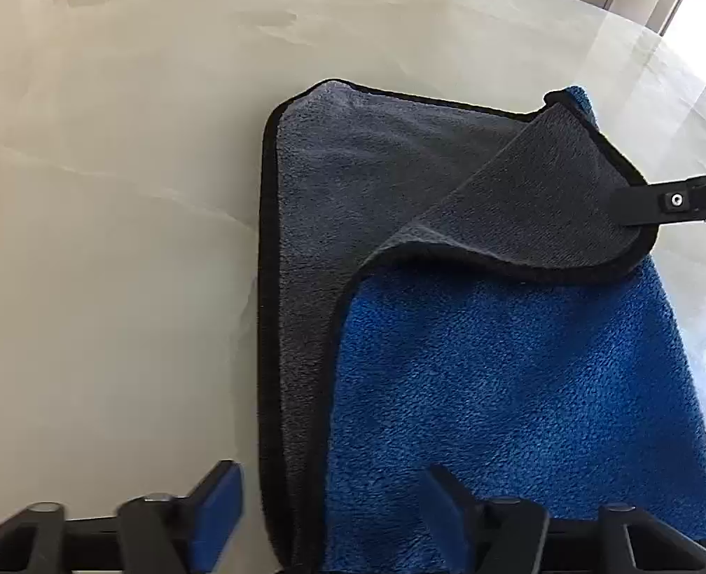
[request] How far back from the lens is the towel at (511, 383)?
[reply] Roughly 20 cm.
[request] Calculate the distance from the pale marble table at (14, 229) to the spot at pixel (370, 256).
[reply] Roughly 18 cm.
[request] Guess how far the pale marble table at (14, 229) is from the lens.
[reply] Roughly 23 cm.
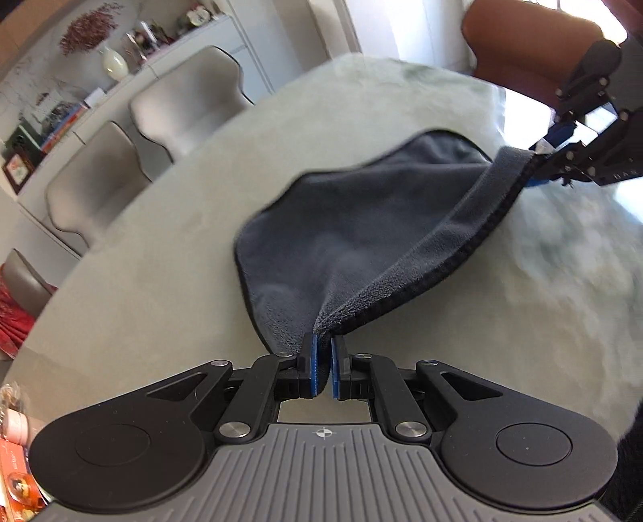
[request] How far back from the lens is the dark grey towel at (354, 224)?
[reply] Roughly 32 cm.
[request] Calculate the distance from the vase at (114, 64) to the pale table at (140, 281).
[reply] Roughly 122 cm.
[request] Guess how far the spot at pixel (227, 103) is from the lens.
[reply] Roughly 103 cm.
